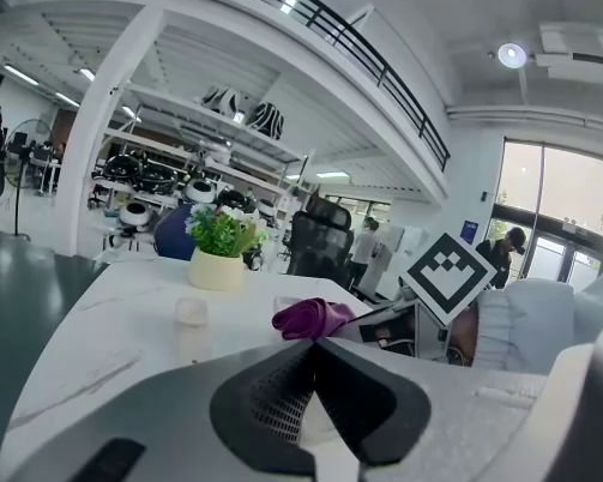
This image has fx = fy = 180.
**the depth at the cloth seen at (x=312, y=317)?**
It's 0.2 meters away.

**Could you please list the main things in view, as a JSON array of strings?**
["table", "potted plant", "cloth", "office chair", "black and white marker", "fan", "shelves", "people", "gripper"]

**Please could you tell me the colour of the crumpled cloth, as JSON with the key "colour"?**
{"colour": "purple"}

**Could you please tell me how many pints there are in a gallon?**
Eight pints

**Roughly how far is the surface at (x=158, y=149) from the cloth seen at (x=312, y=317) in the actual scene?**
They're about 1.8 meters apart.

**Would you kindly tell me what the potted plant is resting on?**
The potted plant is on the white table.

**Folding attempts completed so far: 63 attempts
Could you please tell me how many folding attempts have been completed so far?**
63 attempts

